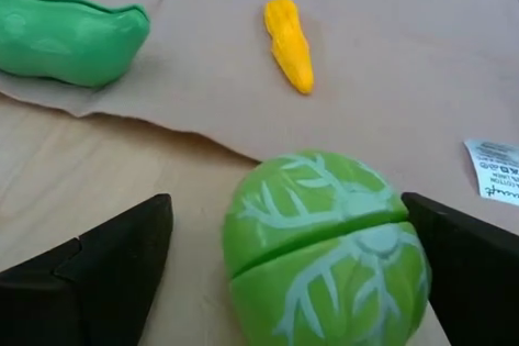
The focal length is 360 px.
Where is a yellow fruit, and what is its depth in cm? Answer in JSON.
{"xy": [281, 15], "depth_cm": 17.3}
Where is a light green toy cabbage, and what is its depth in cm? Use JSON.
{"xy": [327, 267], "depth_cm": 6.8}
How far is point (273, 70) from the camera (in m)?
0.159
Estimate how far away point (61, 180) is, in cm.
11.3
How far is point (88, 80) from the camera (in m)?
0.127
